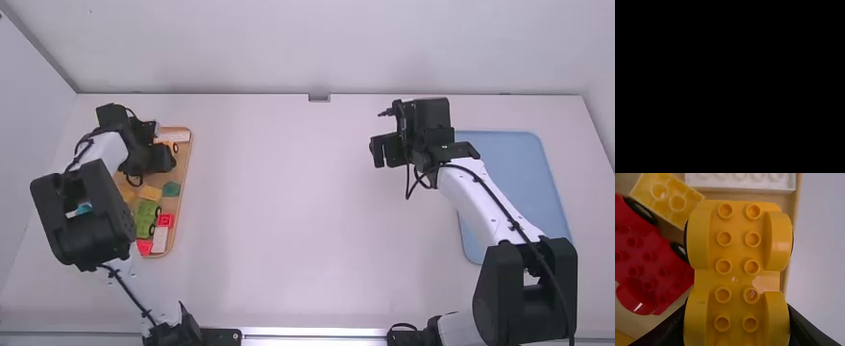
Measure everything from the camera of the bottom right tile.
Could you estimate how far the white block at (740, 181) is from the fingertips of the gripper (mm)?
109
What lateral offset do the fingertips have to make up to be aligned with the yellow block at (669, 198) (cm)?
left 5.0
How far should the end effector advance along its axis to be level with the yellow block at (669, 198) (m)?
0.050
